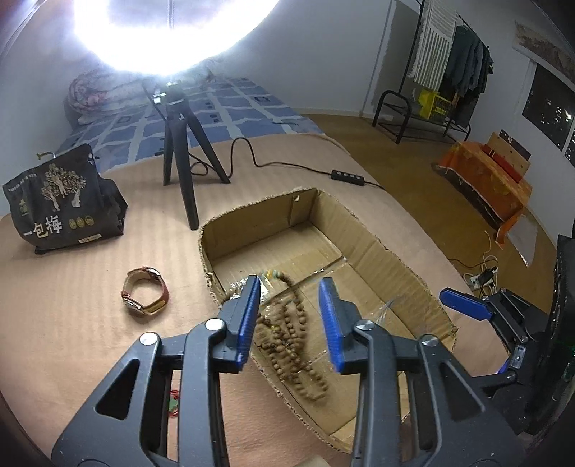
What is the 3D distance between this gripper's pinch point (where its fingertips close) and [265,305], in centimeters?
10.7

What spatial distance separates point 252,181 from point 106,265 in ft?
0.918

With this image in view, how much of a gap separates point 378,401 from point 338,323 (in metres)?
0.039

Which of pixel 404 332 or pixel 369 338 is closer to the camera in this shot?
pixel 369 338

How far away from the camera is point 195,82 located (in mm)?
770

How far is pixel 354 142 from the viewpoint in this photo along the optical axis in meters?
1.374

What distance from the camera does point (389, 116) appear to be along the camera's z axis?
188.3cm

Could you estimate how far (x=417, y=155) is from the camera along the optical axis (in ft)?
4.658

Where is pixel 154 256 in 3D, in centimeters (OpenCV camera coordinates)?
(-17.6, 3.9, 25.1)

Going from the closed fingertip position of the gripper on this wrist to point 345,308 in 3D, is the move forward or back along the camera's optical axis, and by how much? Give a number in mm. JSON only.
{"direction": "back", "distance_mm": 41}

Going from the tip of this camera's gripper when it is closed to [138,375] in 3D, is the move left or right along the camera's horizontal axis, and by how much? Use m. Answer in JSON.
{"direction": "left", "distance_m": 0.047}

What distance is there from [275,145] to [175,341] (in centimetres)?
47.3

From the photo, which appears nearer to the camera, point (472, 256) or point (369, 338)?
point (369, 338)

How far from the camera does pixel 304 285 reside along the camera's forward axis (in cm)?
24.7

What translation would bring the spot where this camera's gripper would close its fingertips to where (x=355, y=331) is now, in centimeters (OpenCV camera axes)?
(2.5, 0.5, -5.6)

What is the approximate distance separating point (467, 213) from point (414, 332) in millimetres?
1251

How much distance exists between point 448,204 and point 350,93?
1248 mm

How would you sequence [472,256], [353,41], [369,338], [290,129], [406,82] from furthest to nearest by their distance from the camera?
[406,82] > [353,41] > [472,256] > [290,129] > [369,338]

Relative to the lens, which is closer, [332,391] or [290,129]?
[332,391]

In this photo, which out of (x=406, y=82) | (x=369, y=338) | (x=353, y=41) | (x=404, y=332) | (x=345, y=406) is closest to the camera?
(x=369, y=338)

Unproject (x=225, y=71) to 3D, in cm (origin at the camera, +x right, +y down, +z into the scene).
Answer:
(-41.1, -101.3, 113.9)

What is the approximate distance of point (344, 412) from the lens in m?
0.152

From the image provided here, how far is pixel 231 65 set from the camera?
1.127 metres

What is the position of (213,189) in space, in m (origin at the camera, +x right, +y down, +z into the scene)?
(-0.126, -0.063, 0.356)

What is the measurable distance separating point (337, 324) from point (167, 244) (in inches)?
10.35

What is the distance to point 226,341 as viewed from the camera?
7.2 cm

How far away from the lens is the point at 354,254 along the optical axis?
266 millimetres
